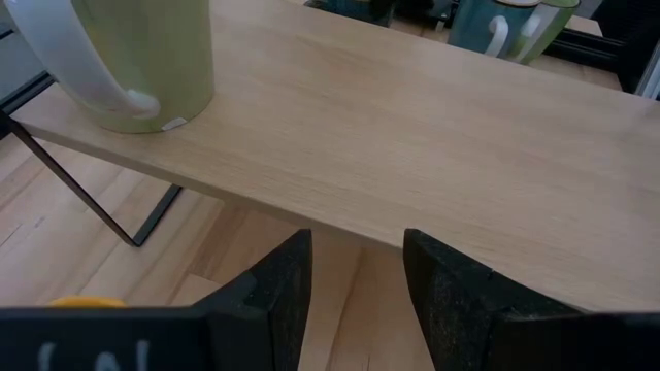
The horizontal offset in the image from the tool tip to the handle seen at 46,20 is 92 millimeters left.
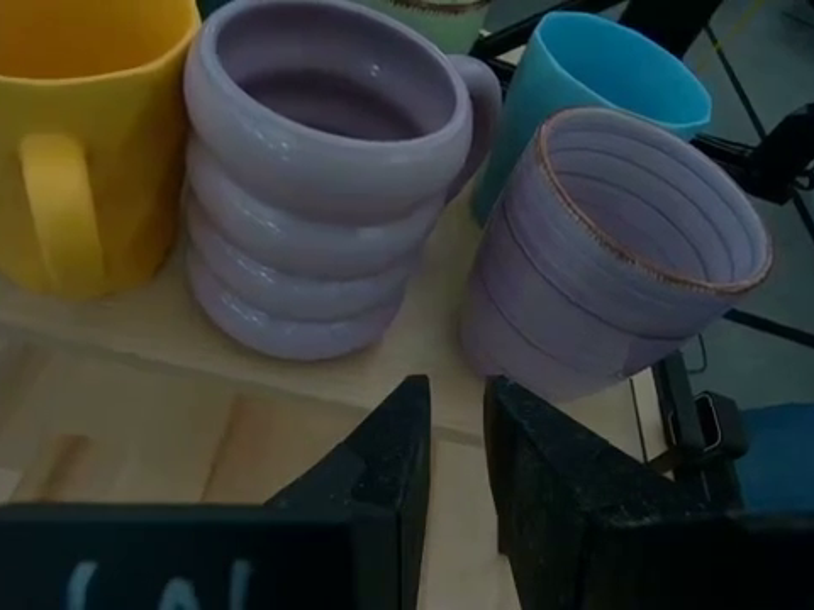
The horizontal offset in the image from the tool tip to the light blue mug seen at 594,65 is 79 millimeters right.
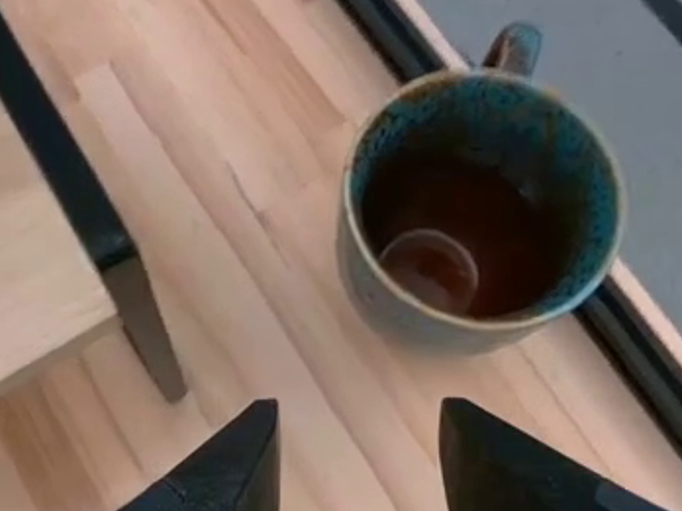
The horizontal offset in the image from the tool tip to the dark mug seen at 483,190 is 68 millimeters right.
